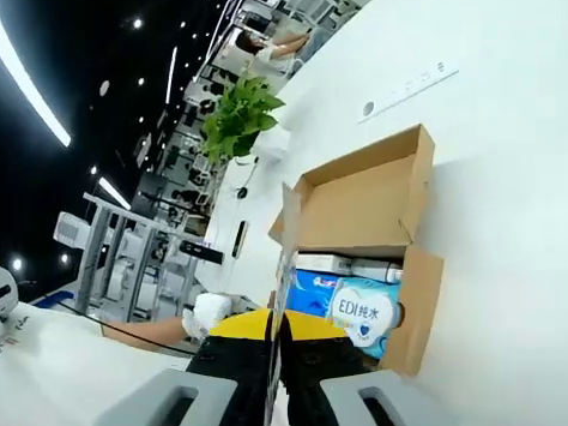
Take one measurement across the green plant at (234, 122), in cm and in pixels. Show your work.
Real size ≈ 32.3 cm
Opposite edges: (205, 154), (268, 88)
Size in the image = √((268 - 205)² + (154 - 88)²) = 91 px
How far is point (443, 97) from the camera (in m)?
0.32
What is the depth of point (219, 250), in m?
1.27
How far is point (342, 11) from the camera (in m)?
2.45
